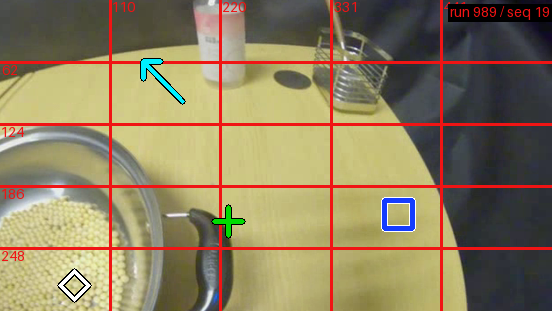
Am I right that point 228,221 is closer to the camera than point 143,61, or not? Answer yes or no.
Yes.
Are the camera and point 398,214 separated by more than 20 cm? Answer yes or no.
Yes.
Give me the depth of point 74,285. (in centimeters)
About 17.8 cm.
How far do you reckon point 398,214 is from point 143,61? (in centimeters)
About 46.8 cm.
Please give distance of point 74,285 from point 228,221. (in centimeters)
About 15.9 cm.
